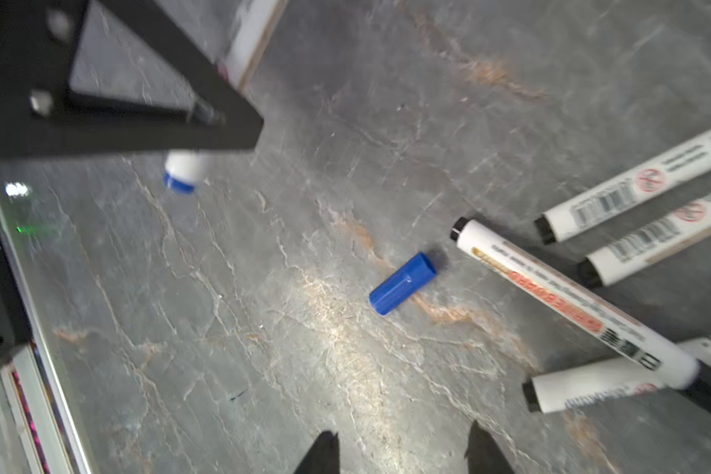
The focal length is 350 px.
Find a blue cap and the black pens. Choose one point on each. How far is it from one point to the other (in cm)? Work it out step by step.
Blue cap: pixel (403, 283), depth ≈ 17.2 cm
Black pens: pixel (573, 301), depth ≈ 14.1 cm
Gap in the image plane ≈ 6.8 cm
Depth gap = 17.2 − 14.1 = 3.1 cm
Total distance = √(gap in the image plane² + depth gap²) = √(6.8² + 3.1²) = 7.5 cm
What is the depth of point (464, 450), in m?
0.172
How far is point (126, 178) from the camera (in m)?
0.242
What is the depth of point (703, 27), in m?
0.148
